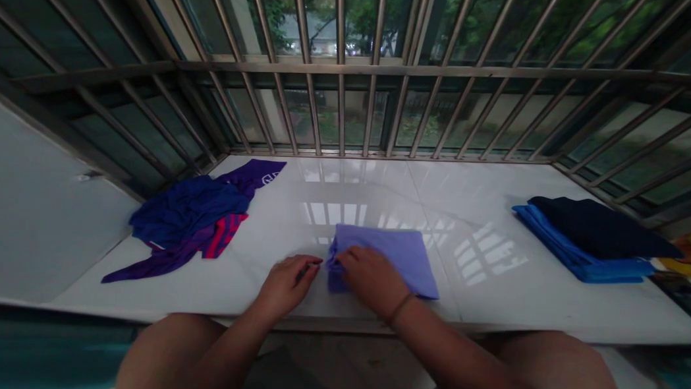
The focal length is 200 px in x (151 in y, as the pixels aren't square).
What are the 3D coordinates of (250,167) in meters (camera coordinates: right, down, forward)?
(-0.375, -0.145, 0.805)

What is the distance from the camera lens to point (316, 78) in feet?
1.984

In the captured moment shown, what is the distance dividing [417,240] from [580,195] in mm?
709

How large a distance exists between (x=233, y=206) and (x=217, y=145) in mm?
426

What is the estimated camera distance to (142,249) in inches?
21.39

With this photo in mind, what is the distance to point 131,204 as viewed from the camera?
570 millimetres

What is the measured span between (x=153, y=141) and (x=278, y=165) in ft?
1.234

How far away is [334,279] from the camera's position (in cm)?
47.6

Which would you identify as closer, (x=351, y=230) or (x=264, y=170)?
(x=351, y=230)

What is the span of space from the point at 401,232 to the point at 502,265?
138.8 cm

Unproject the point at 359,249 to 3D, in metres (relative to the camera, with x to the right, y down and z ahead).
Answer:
(0.028, 0.145, 0.431)

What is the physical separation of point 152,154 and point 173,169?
112 mm

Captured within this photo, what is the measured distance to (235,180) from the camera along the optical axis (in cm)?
73.4

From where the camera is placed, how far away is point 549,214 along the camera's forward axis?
547mm

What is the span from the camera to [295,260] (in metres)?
0.464

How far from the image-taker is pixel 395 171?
952mm

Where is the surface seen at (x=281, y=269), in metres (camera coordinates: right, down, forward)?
(-0.130, 0.200, 0.452)

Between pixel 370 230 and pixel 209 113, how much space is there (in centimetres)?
82.2

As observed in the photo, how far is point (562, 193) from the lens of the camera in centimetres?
71.8
